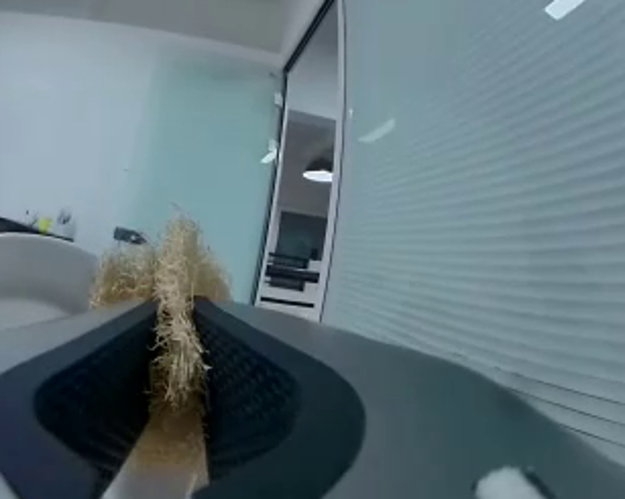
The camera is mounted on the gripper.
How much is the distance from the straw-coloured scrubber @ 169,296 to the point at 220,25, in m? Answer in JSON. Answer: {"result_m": 2.51}
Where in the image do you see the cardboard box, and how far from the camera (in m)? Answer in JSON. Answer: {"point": null, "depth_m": null}
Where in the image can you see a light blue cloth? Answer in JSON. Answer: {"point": null}
